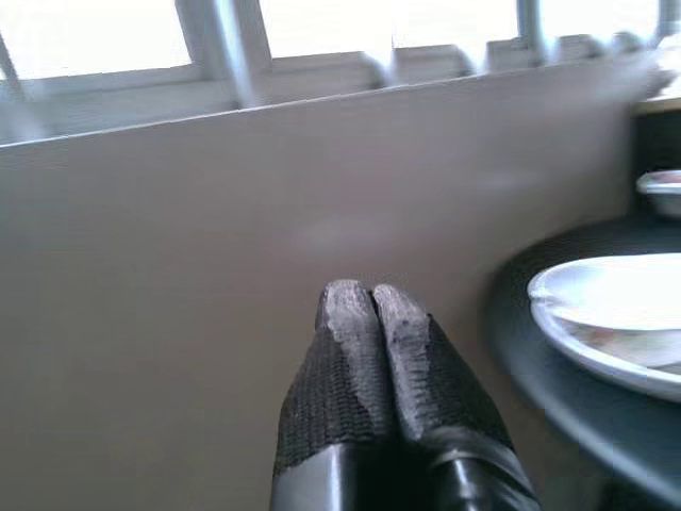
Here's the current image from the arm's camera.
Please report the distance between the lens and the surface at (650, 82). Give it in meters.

0.810 m

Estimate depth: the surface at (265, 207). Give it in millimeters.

395 mm

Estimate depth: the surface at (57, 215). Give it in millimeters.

311 mm

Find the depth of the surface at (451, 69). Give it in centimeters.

61.2 cm

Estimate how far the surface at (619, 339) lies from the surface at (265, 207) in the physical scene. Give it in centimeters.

29.5 cm

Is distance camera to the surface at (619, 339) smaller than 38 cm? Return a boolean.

true

